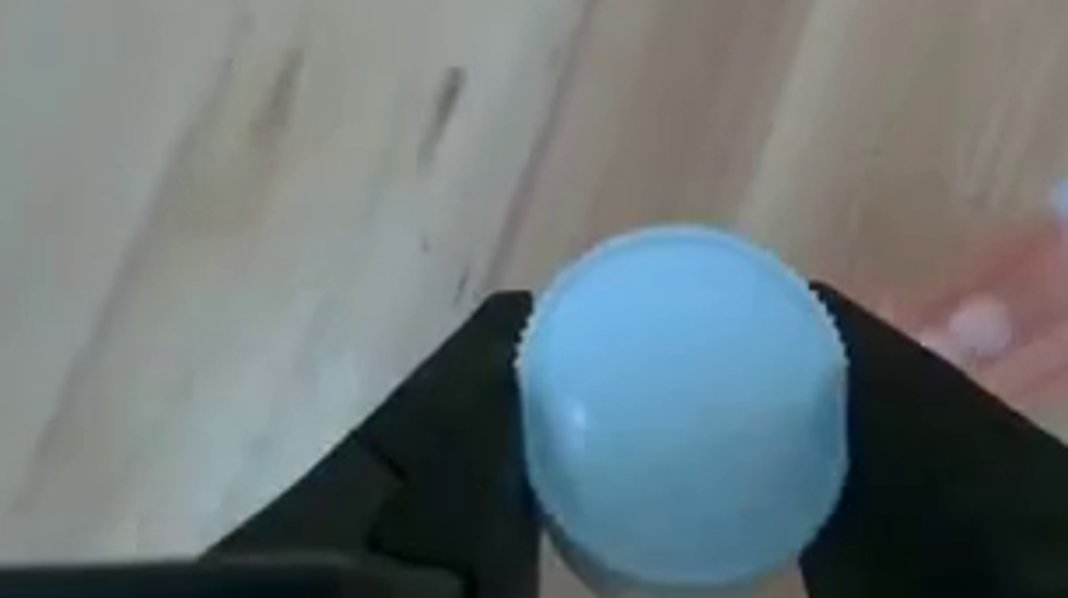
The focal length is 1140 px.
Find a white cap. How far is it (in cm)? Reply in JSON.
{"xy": [681, 365], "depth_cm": 8.5}
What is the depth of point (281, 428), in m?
0.168
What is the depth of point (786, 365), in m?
0.085
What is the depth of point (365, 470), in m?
0.070
